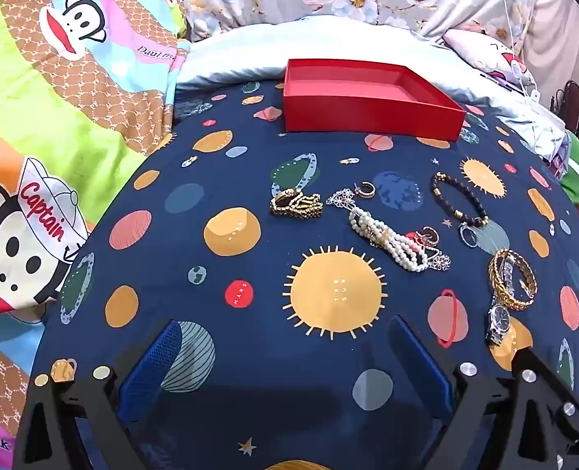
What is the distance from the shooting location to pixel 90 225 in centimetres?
25.5

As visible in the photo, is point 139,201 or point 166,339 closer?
point 166,339

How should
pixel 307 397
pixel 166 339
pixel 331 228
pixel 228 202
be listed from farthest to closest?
pixel 228 202 → pixel 331 228 → pixel 307 397 → pixel 166 339

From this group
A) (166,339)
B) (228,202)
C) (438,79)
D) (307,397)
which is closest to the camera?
(166,339)

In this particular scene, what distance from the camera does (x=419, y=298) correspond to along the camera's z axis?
0.152 metres

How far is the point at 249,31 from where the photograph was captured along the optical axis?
80.7cm

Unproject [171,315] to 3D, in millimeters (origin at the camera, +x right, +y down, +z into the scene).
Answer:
(-79, 54, 151)

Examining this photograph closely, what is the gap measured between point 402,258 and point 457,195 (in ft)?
0.384

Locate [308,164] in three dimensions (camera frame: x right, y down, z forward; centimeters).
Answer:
(2.0, -7.1, 24.7)

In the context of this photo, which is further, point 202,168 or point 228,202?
point 202,168

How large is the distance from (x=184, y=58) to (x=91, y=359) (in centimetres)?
71.0

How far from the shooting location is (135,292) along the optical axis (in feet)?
0.531

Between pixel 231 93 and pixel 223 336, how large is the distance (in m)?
0.438

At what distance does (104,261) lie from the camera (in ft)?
0.600

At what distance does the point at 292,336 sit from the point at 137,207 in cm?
19.9

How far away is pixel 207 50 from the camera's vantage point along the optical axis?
2.013 feet

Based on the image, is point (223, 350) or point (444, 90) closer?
point (223, 350)

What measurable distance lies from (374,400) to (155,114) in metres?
0.484

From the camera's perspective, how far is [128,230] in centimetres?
20.5

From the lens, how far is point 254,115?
1.103 ft

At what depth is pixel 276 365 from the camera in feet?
0.430

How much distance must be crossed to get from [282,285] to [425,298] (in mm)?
99

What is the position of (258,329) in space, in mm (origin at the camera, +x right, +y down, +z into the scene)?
(-19, 57, 146)
